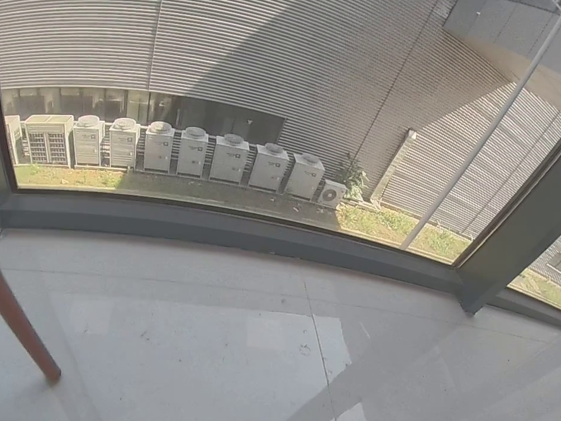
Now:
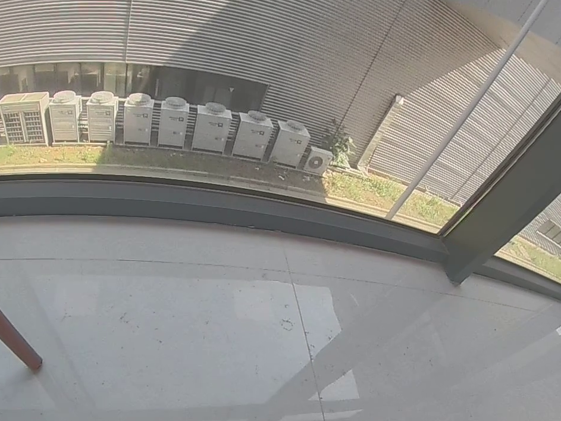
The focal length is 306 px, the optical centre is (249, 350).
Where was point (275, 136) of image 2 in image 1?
[290, 168]
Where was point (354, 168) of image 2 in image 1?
[366, 202]
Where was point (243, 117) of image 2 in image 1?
[260, 148]
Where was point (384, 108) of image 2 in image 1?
[397, 143]
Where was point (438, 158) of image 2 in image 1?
[449, 192]
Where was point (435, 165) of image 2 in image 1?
[446, 199]
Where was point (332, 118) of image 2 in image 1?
[347, 153]
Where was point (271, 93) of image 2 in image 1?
[287, 127]
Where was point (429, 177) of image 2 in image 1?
[441, 211]
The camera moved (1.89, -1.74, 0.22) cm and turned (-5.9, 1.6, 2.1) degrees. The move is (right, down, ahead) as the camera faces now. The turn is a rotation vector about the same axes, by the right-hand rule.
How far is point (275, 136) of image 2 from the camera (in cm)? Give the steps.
In image 1: (290, 168)
Lens distortion: too large to triangulate
Estimated depth ≈ 57.1 cm
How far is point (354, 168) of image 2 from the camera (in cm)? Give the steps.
In image 1: (366, 202)
Lens distortion: too large to triangulate
Estimated depth ≈ 65.4 cm
